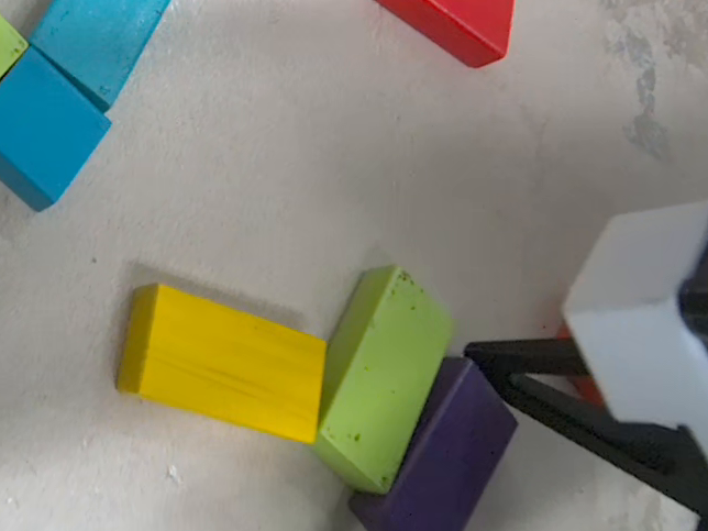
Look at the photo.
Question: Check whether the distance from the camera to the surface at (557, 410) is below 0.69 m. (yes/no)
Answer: Yes

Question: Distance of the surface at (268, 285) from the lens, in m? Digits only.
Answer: 0.235

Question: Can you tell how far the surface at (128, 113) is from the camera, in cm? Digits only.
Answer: 20.8

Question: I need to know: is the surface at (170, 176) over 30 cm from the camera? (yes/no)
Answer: No

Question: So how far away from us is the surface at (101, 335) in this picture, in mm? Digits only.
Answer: 195

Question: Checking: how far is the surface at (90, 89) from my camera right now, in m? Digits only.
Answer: 0.189

